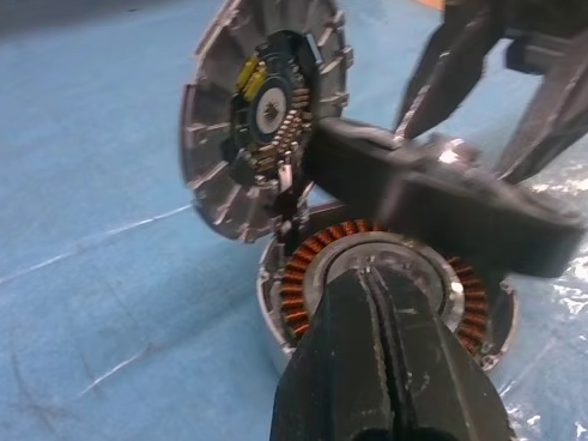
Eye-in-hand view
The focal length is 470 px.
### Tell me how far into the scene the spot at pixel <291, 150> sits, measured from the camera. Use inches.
Roughly 6.9 in.

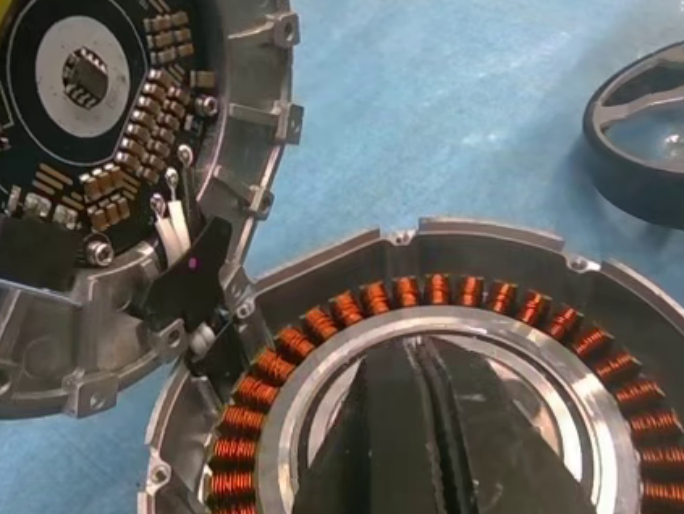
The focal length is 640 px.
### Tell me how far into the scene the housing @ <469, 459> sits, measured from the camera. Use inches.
Roughly 2.6 in.

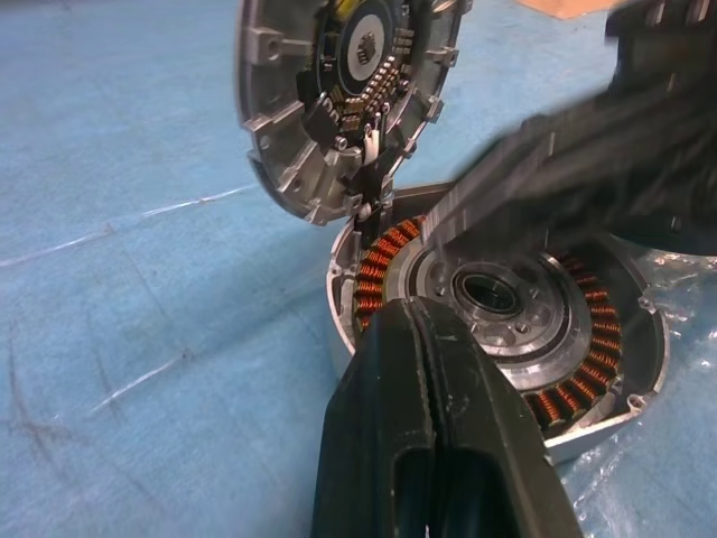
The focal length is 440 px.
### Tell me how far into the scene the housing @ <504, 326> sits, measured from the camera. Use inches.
Roughly 4.8 in.

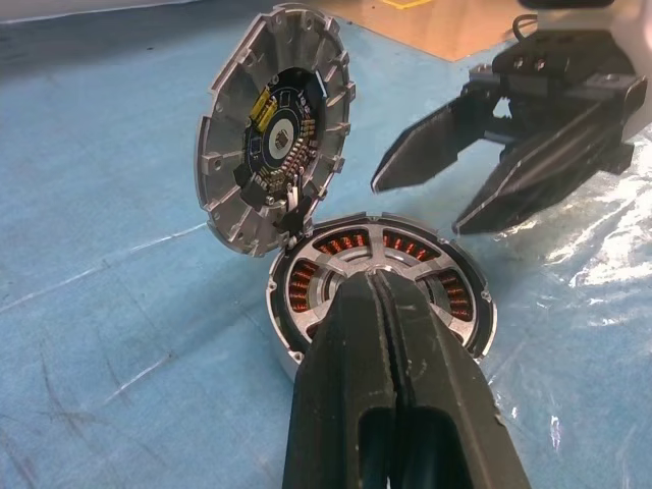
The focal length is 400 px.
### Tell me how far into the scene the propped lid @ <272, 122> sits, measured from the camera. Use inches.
Roughly 5.8 in.

